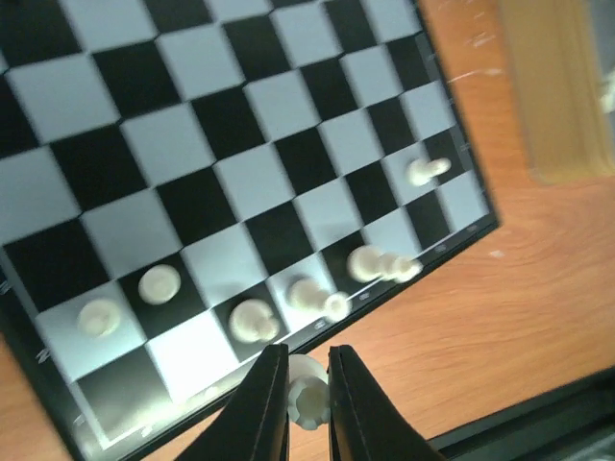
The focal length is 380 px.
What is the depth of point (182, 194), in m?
0.177
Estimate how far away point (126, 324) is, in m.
0.165
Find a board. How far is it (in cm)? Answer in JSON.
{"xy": [229, 143], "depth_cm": 18.7}
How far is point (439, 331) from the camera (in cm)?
25.6
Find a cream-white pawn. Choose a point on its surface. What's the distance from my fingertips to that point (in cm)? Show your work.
Where the fingertips would meet: at (309, 369), depth ~ 9.5 cm
Cream-white pawn: at (253, 324), depth ~ 17.6 cm
Forward = object depth - fingertip depth = 17.6 - 9.5 = 8.1 cm
Right of the fingertips ~ -2.5 cm
Down from the fingertips ~ 0.9 cm
Straight-line distance = sqrt(forward**2 + right**2 + down**2) = sqrt(8.1**2 + (-2.5)**2 + 0.9**2) = 8.5 cm
